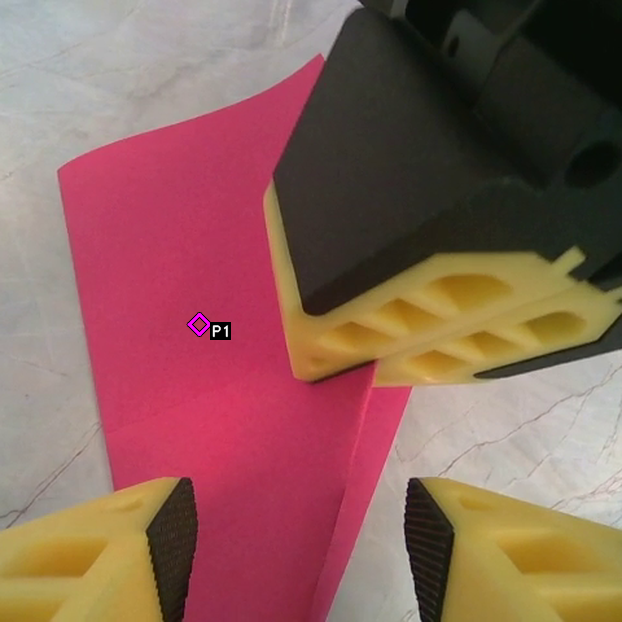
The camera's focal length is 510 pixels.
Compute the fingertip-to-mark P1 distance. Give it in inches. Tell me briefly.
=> Distance from the claw tips to mark P1 is estimated at 2.7 inches.
